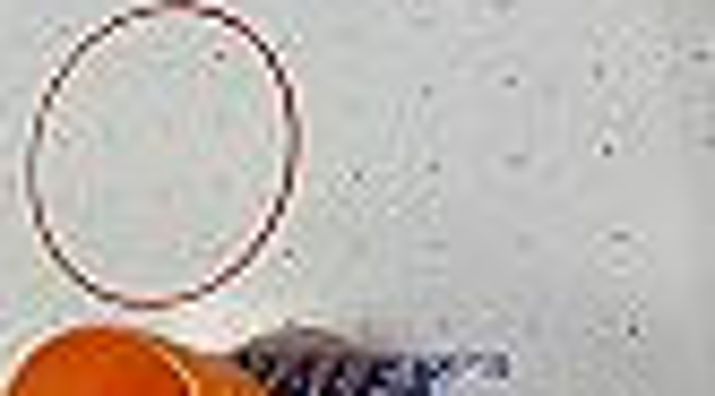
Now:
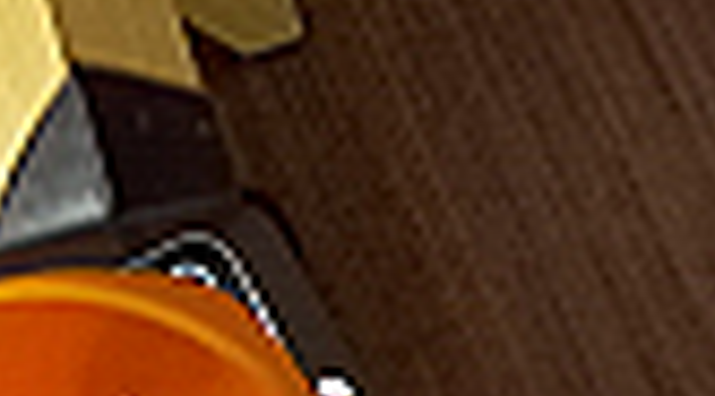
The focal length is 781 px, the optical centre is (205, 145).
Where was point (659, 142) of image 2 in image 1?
out of view
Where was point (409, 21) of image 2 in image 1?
out of view
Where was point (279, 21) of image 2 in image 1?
hidden
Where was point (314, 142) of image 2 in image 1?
out of view
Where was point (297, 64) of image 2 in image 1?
hidden
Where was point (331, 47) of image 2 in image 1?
hidden
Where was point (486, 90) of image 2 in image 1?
out of view
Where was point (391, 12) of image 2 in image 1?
out of view
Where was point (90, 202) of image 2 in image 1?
out of view
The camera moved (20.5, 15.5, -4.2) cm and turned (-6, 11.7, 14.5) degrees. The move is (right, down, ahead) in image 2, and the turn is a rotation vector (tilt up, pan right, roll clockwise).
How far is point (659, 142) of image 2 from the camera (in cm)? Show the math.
Match in image 1: out of view, so can't triangulate
Depth: about 88.1 cm
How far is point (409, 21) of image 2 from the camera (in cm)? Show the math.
Match in image 1: out of view, so can't triangulate
Depth: about 96.9 cm
